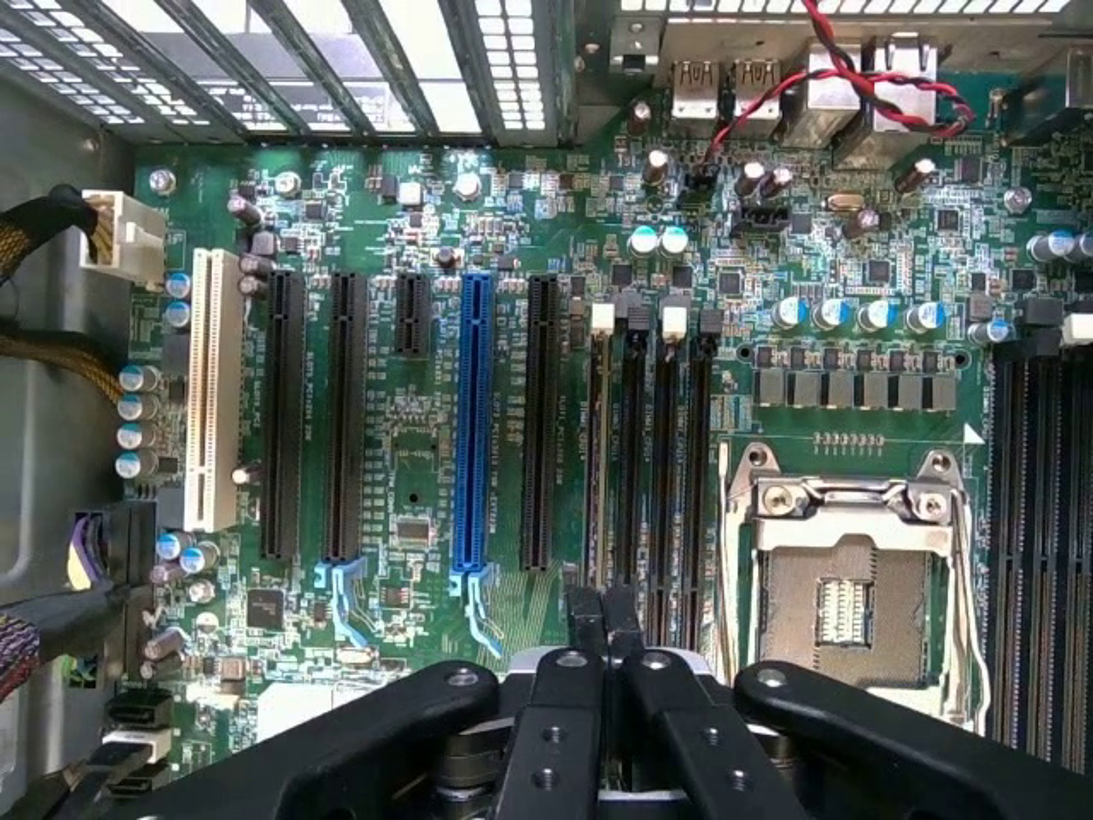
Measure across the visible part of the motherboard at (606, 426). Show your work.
True size: about 27.0 cm
Edges: (127, 449), (994, 408)
Size in the image = sqrt((994 - 127)^2 + (449 - 408)^2) = 868 px
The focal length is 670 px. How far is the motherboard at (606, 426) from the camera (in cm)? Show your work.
Depth = focal length * true size / size in the image = 670 * 27.0 / 868 = 20.8 cm
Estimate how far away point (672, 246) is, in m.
0.20
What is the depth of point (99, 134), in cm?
21.0
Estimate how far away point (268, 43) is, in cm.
16.0
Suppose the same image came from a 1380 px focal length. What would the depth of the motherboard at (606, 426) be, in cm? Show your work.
Depth = focal length * true size / size in the image = 1380 * 27.0 / 868 = 42.9 cm
